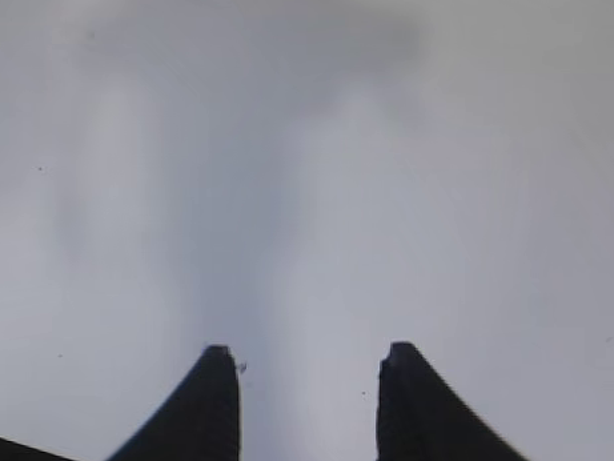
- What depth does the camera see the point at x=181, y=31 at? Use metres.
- Estimated at 0.336 m.
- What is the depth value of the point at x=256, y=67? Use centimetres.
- Somewhere near 33.7 cm.
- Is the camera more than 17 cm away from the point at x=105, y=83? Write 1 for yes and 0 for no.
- 1
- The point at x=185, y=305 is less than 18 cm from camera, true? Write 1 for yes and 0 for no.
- 0
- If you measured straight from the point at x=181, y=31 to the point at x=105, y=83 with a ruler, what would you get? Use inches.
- Roughly 1.9 in.
